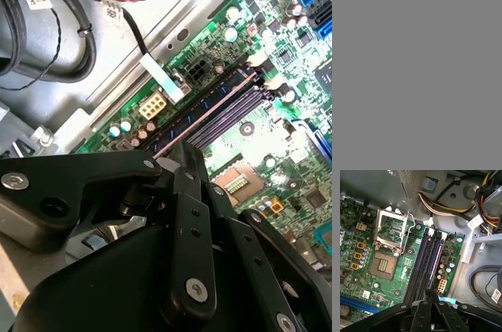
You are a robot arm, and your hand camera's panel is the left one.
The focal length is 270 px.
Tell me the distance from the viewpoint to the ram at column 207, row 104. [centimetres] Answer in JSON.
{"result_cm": 18.1}
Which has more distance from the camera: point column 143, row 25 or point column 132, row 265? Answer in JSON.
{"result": "point column 143, row 25"}
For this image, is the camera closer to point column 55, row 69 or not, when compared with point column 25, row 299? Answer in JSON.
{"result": false}
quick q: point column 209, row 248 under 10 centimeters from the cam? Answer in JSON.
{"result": true}
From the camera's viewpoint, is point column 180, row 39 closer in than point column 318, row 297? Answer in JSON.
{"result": false}
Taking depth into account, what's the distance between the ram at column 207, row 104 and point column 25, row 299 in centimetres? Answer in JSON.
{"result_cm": 15.3}
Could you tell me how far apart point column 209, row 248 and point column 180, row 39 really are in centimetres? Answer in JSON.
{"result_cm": 16.1}
